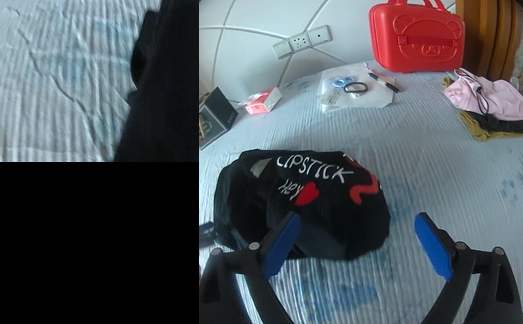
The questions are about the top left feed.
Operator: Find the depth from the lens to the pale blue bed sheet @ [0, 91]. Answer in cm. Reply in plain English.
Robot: The pale blue bed sheet @ [0, 91] has a depth from the camera of 18.3 cm.
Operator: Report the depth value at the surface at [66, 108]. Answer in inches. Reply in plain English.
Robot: The surface at [66, 108] appears at a camera distance of 6.5 in.
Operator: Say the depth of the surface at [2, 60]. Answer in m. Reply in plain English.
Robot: In camera coordinates, the surface at [2, 60] has a depth of 0.202 m.
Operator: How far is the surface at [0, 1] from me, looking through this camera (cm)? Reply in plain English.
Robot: Measured from the camera, the surface at [0, 1] is 26.6 cm away.
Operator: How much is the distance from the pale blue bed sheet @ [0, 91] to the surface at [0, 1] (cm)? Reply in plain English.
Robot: As the crow flies, the pale blue bed sheet @ [0, 91] to the surface at [0, 1] is 17.9 cm.
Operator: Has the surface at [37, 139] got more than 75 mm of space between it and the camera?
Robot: Yes
